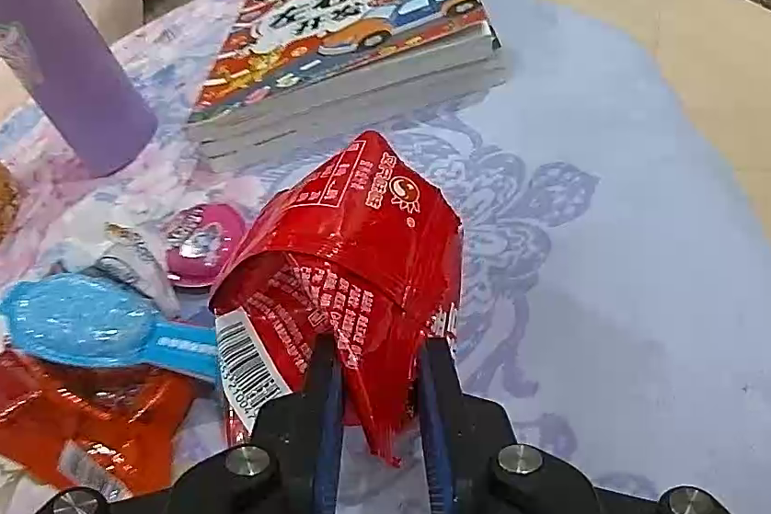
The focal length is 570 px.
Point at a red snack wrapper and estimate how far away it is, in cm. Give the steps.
Location: (354, 253)
Edge pixels: (237, 250), (446, 332)
Apparent size = sqrt((446 - 237)^2 + (332 - 250)^2) = 225 px
Physical size: about 5.1 cm
Distance from the camera = focal length * physical size / apparent size = 570 * 5.1 / 225 = 12.9 cm
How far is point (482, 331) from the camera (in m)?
0.163
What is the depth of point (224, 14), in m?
0.491
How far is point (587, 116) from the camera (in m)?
0.214
